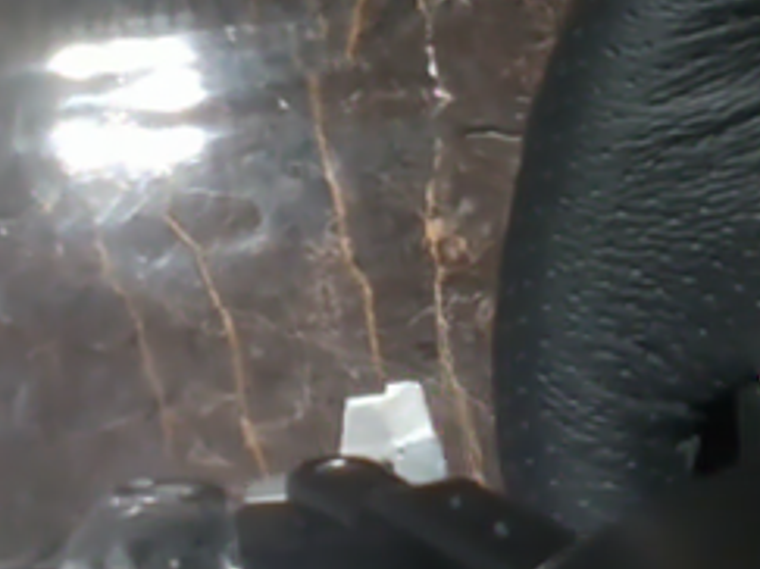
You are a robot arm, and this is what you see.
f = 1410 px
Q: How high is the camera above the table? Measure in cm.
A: 34.9 cm
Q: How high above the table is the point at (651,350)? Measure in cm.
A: 15.6 cm
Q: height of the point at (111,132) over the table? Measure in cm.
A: 0.0 cm
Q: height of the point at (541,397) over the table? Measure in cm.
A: 14.7 cm
